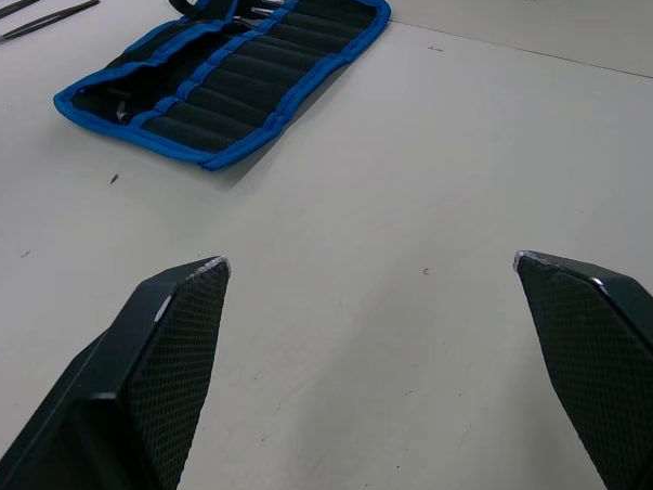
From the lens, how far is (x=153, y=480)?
0.205 feet

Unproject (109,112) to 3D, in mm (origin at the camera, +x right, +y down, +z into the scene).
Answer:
(-140, -86, 271)

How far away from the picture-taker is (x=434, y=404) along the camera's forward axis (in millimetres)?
140

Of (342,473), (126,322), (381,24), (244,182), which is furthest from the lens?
(381,24)

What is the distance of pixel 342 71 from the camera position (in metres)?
0.28

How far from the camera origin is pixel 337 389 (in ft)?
0.49

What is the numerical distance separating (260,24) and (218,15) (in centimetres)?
4.0

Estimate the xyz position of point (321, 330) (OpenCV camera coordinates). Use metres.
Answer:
(-0.002, 0.033, 0.164)

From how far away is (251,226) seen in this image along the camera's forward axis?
0.20m

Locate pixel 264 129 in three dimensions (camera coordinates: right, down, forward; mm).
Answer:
(-35, -66, 241)

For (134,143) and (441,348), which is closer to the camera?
(441,348)

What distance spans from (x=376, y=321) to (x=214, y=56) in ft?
0.76

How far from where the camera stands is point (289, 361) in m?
0.16

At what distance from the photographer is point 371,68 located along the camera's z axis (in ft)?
0.90

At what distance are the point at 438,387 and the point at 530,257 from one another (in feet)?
0.22

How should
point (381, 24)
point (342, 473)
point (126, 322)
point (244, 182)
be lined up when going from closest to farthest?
point (126, 322) → point (342, 473) → point (244, 182) → point (381, 24)

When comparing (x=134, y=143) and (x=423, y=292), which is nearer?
(x=423, y=292)

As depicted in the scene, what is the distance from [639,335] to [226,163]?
18.9 cm

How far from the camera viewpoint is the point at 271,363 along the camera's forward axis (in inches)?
6.19

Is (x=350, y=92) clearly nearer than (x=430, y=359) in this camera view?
No

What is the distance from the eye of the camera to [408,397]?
0.471 feet

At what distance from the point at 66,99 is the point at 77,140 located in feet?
0.13

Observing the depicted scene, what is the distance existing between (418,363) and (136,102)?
0.24 meters
